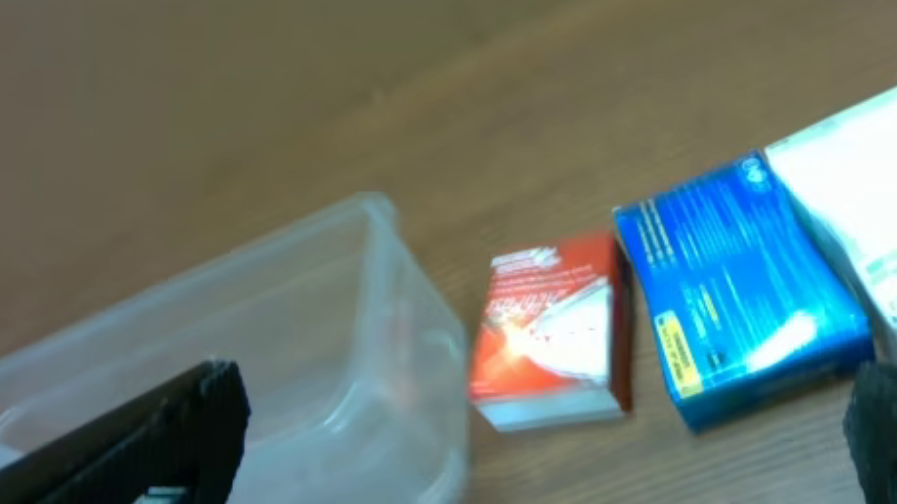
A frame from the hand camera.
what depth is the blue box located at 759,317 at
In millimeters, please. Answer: I'd estimate 255 mm.
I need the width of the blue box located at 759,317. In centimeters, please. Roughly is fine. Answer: Best guess: 8 cm.
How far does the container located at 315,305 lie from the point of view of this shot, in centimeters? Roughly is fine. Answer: 37 cm or so.
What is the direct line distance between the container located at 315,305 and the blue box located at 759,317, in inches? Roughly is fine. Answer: approx 10 in
